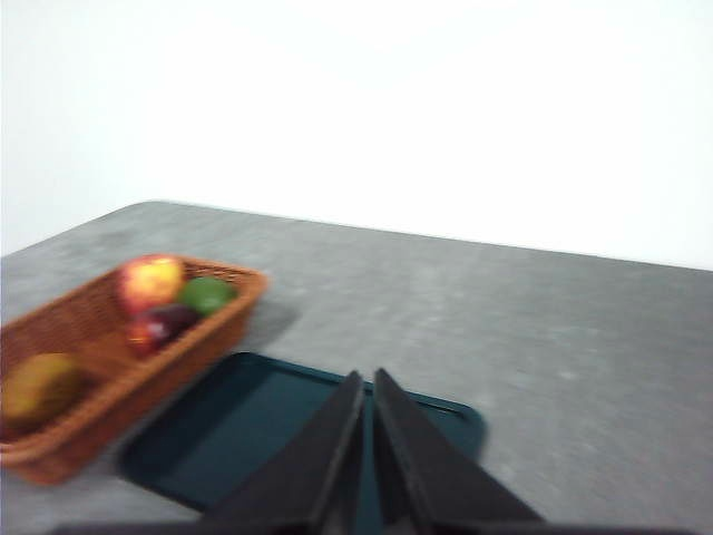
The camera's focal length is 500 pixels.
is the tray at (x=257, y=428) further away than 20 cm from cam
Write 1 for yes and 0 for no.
1
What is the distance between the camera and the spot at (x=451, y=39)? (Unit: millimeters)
roughly 641 mm
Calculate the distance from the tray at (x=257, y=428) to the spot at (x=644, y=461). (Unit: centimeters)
roughly 30.8 cm
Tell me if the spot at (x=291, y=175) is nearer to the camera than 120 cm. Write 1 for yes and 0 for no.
1
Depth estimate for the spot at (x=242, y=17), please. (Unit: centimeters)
roughly 74.1 cm
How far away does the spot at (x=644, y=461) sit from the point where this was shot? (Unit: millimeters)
roughly 383 mm
